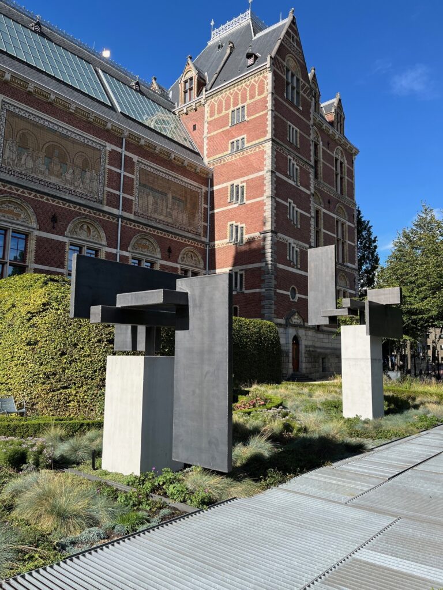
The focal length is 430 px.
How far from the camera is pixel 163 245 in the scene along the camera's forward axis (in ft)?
88.2

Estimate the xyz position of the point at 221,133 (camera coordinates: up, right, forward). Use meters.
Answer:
(11.50, 0.02, 30.91)

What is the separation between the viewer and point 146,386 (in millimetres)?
6602

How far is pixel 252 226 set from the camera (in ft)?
91.7

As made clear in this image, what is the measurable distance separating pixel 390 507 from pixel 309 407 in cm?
811

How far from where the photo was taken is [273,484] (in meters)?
6.15

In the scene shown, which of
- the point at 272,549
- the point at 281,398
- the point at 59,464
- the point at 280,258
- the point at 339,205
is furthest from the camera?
the point at 339,205

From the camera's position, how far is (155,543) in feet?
13.8

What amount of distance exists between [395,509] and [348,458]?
262 cm

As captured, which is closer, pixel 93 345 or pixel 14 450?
pixel 14 450

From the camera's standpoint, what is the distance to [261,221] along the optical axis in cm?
2758

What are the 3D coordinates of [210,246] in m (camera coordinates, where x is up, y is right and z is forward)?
(3.39, -0.74, 30.16)

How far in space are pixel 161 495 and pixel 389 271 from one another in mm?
24143

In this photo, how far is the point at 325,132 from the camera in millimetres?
35656

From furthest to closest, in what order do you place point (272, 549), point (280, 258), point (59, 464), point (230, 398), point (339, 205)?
point (339, 205)
point (280, 258)
point (59, 464)
point (230, 398)
point (272, 549)

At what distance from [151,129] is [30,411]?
74.7 feet

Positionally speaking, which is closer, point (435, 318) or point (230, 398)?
point (230, 398)

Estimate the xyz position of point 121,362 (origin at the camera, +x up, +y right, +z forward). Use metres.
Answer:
(-1.08, -1.60, 6.98)

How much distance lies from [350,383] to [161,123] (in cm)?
2550

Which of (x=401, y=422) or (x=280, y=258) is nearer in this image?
(x=401, y=422)

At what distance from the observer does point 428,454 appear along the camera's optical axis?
8266 millimetres

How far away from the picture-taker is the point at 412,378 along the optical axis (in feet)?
69.7

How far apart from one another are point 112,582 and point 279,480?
328 centimetres
